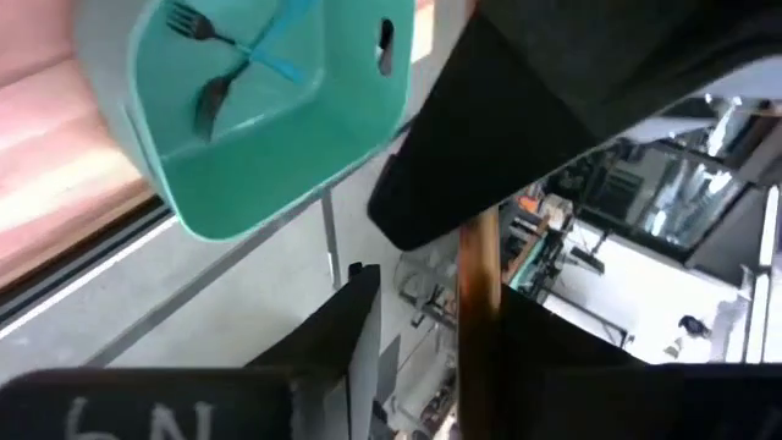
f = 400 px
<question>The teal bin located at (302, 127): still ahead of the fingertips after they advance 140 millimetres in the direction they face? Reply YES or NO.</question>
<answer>YES</answer>
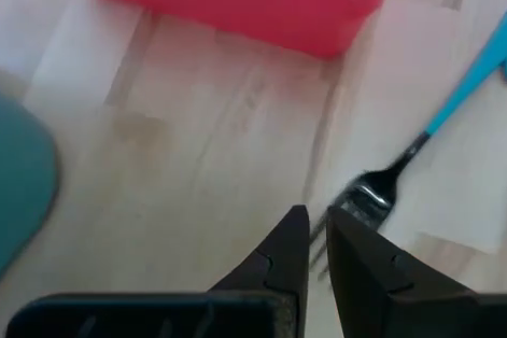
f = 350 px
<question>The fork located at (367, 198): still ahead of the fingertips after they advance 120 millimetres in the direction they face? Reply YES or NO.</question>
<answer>NO</answer>
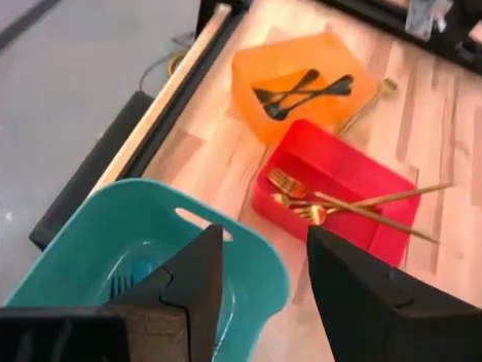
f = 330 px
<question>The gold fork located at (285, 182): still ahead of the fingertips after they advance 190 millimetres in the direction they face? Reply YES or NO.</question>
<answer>YES</answer>
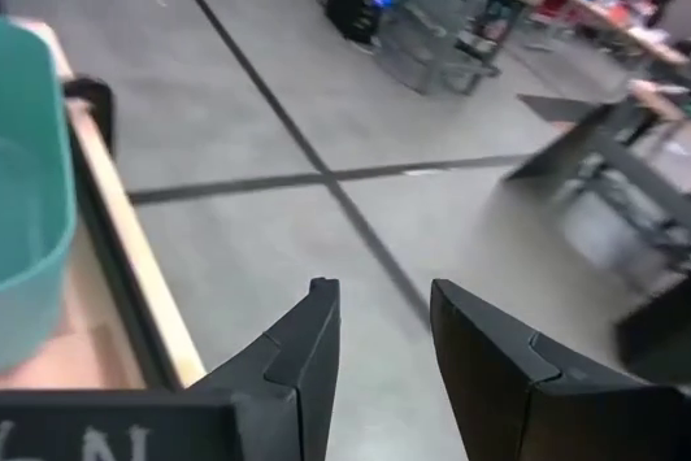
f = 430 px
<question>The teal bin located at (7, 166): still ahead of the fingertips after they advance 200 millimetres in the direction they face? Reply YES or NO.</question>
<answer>YES</answer>
